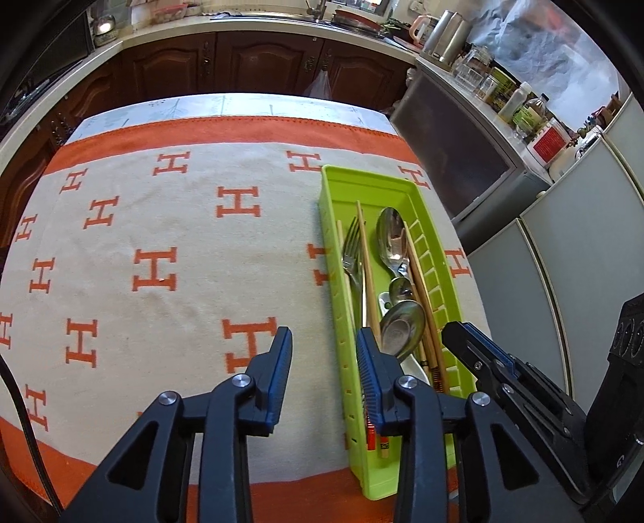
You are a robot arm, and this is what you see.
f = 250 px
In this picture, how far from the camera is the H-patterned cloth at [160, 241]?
21 cm

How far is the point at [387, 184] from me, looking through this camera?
27 cm

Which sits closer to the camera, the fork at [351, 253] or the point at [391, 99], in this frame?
The fork at [351, 253]

